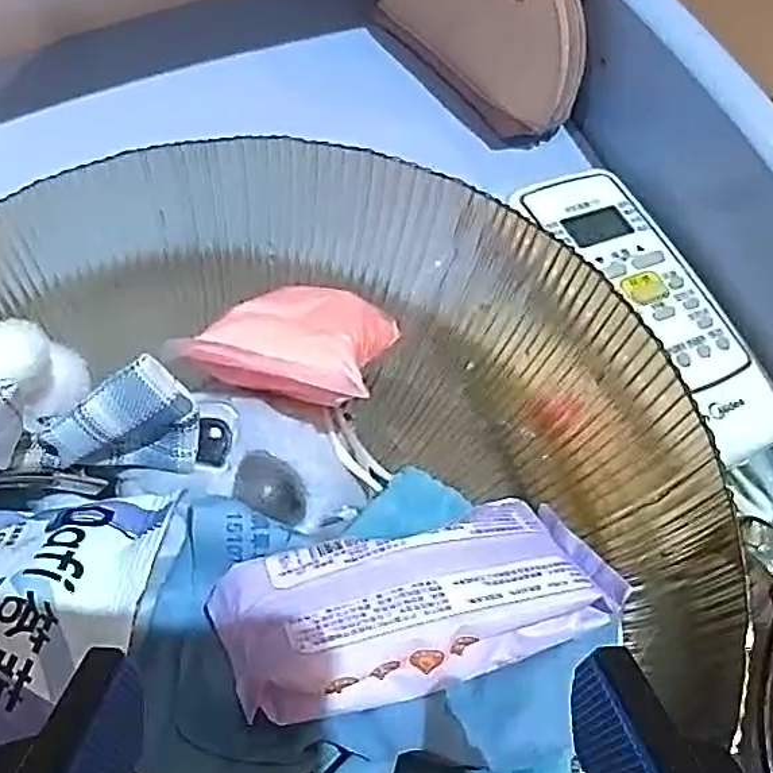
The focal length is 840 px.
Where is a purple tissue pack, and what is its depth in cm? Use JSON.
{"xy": [410, 607], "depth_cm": 16.8}
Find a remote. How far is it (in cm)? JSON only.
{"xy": [667, 304], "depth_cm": 28.4}
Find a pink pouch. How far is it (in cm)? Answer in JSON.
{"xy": [296, 331], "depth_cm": 22.4}
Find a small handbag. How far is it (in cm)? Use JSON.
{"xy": [498, 20], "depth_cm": 30.5}
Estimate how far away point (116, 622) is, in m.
0.17
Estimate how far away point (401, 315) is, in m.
0.29
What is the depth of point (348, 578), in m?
0.17
